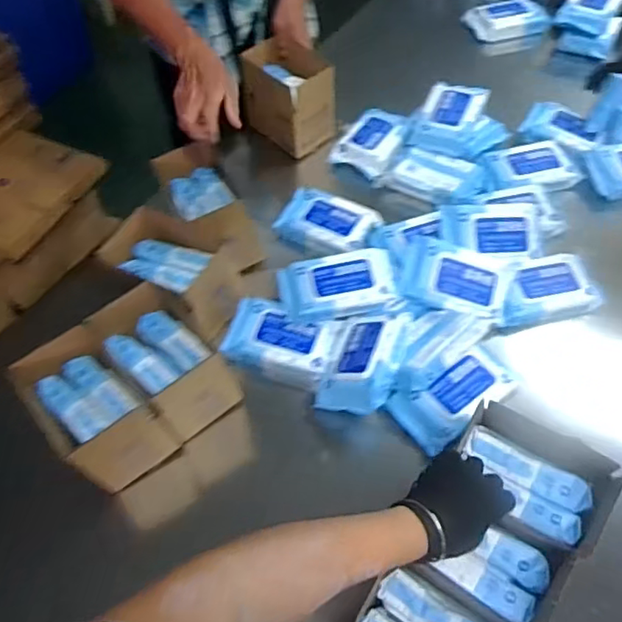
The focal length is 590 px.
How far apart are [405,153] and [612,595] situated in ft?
2.649

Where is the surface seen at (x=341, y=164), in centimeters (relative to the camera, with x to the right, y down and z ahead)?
(6.0, -28.9, 116.9)

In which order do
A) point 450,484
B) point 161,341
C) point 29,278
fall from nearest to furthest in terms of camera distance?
point 450,484 < point 161,341 < point 29,278

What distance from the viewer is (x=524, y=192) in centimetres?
107.2

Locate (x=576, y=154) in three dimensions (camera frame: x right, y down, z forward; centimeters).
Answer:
(50.5, -29.8, 112.2)

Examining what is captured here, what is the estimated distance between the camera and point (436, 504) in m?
0.596

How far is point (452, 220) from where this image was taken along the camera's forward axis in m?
0.984

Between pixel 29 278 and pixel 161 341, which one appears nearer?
pixel 161 341

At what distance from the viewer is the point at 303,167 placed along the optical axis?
3.884 ft

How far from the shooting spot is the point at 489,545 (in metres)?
0.647

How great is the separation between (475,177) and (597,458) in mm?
616

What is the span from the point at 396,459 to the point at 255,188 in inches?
28.39

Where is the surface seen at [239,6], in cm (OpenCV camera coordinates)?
(-13.7, -58.6, 114.8)

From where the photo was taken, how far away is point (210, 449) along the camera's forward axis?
0.926 meters

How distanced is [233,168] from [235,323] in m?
0.488

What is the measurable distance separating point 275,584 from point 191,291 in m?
0.487

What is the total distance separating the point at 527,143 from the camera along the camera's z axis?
45.90 inches

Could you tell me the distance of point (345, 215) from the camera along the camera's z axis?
1048 mm

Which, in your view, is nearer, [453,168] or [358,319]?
[358,319]

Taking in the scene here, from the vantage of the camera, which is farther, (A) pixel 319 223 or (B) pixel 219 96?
(A) pixel 319 223

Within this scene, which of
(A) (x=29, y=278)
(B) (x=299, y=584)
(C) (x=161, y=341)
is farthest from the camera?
(A) (x=29, y=278)

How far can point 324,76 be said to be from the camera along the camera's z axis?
113.9cm

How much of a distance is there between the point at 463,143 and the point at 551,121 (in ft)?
0.633
